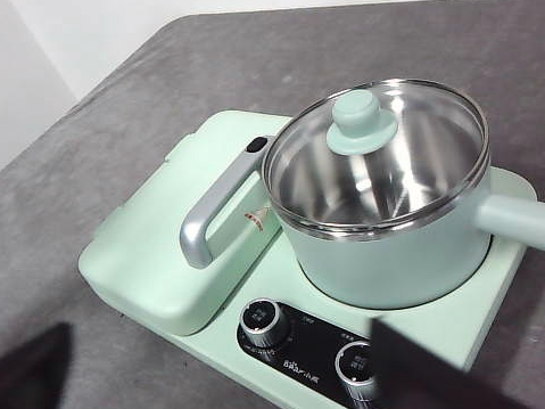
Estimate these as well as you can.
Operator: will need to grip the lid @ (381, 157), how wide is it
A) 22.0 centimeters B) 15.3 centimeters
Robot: B) 15.3 centimeters
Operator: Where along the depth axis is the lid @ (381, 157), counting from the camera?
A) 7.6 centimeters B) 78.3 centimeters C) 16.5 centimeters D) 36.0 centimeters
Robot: D) 36.0 centimeters
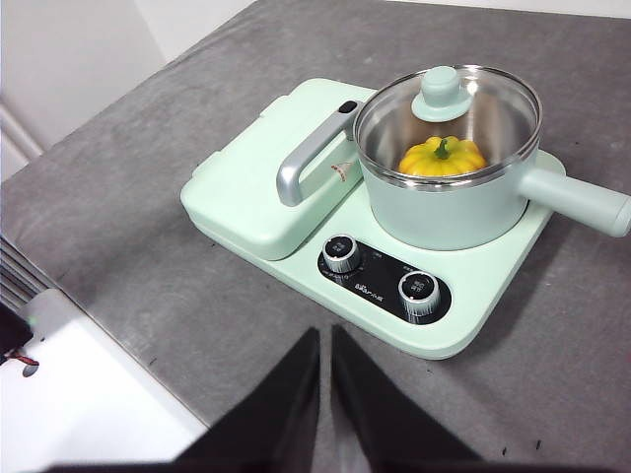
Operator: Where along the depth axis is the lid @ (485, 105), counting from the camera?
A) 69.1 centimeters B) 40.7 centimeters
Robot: B) 40.7 centimeters
